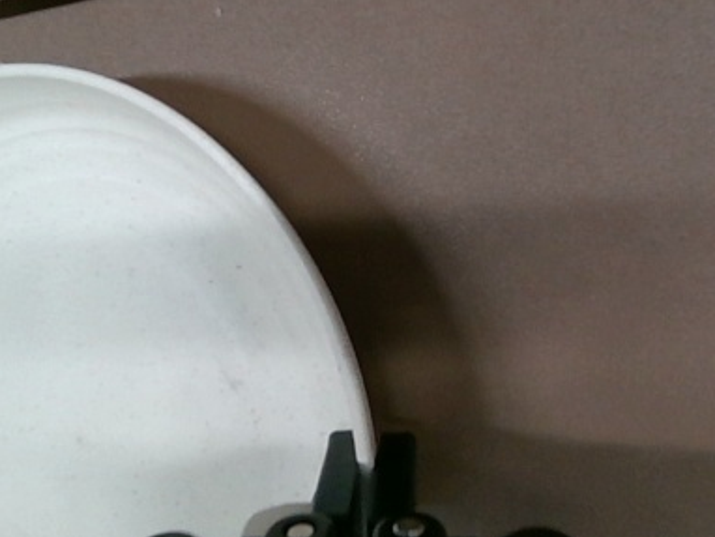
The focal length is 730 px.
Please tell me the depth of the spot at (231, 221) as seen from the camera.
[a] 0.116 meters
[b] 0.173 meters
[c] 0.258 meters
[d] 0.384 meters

[b]

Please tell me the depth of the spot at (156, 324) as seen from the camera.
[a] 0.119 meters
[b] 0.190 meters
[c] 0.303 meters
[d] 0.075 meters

[b]

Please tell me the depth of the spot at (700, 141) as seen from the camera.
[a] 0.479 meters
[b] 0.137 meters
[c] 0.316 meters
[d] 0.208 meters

[b]

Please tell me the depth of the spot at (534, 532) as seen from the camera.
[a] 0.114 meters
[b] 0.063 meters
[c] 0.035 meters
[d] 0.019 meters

[a]

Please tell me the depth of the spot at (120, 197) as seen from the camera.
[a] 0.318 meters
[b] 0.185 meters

[b]

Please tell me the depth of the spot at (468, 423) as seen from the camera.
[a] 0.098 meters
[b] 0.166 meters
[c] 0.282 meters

[b]

